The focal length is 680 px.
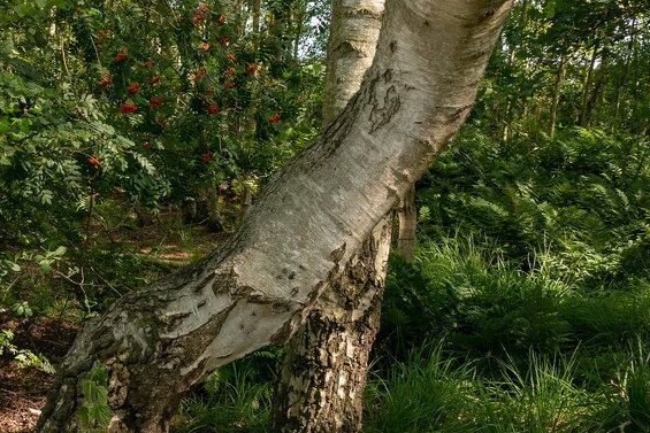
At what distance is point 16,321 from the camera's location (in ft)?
17.6

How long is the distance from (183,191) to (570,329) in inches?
127

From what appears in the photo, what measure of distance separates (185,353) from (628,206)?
8104mm

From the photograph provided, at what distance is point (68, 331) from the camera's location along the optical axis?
19.0 feet

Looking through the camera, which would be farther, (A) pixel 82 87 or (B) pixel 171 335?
(A) pixel 82 87

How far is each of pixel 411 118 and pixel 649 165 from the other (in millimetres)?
9851

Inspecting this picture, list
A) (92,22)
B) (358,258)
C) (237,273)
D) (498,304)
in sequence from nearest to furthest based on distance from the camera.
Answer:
(237,273)
(358,258)
(92,22)
(498,304)

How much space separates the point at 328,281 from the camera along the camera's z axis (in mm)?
1825

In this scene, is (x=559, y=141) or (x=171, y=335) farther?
(x=559, y=141)

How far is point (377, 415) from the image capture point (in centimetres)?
464

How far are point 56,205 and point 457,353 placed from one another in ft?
10.8

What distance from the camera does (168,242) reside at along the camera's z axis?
8573 mm

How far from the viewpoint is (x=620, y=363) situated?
530 centimetres

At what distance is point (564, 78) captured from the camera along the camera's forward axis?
1413cm

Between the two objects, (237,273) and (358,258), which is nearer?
(237,273)

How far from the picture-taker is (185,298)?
177cm

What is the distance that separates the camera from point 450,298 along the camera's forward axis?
5873 millimetres

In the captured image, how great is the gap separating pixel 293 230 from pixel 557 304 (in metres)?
4.64

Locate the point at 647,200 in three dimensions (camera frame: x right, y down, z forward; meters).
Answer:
(3.83, -0.21, 9.37)

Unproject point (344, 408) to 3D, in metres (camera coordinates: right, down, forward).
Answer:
(0.07, 0.88, 3.19)

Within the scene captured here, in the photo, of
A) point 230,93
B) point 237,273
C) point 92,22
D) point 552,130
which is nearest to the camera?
point 237,273

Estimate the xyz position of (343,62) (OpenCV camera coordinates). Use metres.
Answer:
(0.06, -0.69, 3.08)

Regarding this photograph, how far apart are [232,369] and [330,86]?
2763mm
